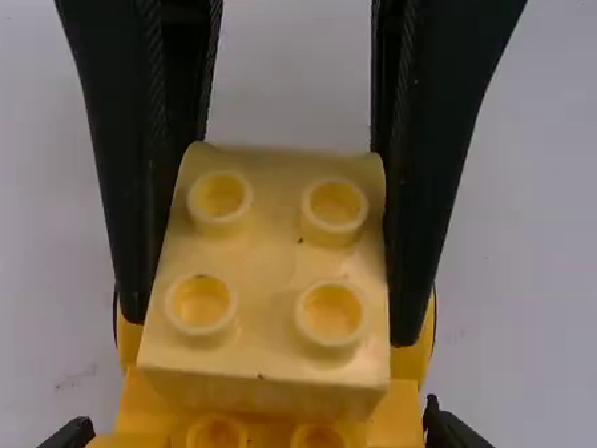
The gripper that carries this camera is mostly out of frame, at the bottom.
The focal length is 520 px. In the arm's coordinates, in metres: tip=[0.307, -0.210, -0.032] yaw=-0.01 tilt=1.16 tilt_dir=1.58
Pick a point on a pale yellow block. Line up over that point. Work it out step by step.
Pale yellow block: pixel (275, 258)
Where the gripper would land: (261, 443)
Gap right in the picture ≈ 0.004 m
Gap up in the picture ≈ 0.014 m
Picture right, in the arm's axes = (cos(yaw), sin(yaw)) = (cos(-0.01), sin(-0.01)) = (1.000, -0.010)
Picture up, in the arm's axes = (-sin(yaw), cos(yaw)) = (0.010, 1.000)
Move = gap right × picture right + gap up × picture up = 0.004 × (1.000, -0.010) + 0.014 × (0.010, 1.000) = (0.004, 0.014) m
Goal = tip + move = (0.307, -0.210) + (0.004, 0.014) = (0.311, -0.196) m
Length of the move = √(0.004² + 0.014²) = 0.015 m
Already lined up (within 0.02 m)? 0.015 < 0.02, so yes
